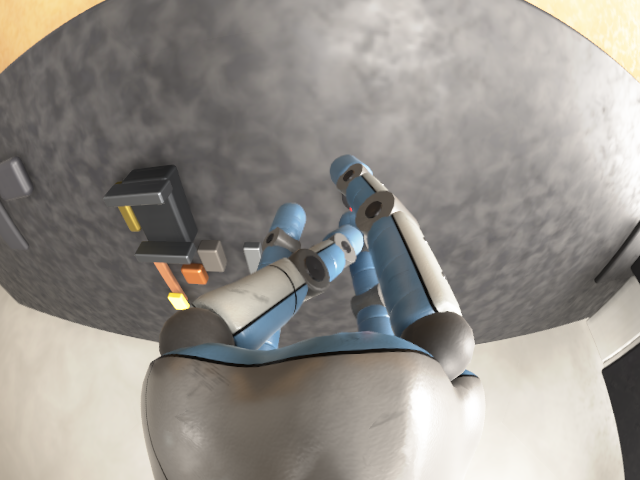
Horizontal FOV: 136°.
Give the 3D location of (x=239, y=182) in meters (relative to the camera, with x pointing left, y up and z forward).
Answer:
(0.119, 0.085, 0.381)

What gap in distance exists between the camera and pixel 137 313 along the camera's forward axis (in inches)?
27.39

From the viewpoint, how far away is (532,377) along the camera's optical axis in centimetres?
105.2

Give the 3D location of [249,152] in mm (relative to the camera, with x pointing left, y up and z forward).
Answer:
(96, 120, 347)

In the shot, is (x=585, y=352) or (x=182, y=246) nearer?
(x=182, y=246)

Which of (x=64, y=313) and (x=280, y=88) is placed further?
(x=64, y=313)

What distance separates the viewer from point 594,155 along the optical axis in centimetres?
30.6

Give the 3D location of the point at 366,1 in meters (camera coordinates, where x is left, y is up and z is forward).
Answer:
(-0.051, 0.259, 0.209)

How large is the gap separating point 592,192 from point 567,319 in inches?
33.81

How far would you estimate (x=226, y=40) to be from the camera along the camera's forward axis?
238 mm

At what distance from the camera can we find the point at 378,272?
6.5 cm

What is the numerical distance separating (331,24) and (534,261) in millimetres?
662

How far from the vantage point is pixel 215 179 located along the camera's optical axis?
0.376 meters

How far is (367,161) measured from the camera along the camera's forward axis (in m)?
0.358

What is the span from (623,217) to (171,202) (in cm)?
107.1

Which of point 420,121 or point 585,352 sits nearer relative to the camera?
point 420,121

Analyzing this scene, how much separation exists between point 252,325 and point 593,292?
131.3cm

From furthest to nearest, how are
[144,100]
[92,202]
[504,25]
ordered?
[92,202], [144,100], [504,25]

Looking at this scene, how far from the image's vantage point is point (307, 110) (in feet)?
1.008

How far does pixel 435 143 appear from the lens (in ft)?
1.095

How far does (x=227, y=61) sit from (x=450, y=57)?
0.878 feet

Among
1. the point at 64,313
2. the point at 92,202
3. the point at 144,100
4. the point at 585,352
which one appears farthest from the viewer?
the point at 585,352

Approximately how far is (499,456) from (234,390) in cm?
153.7
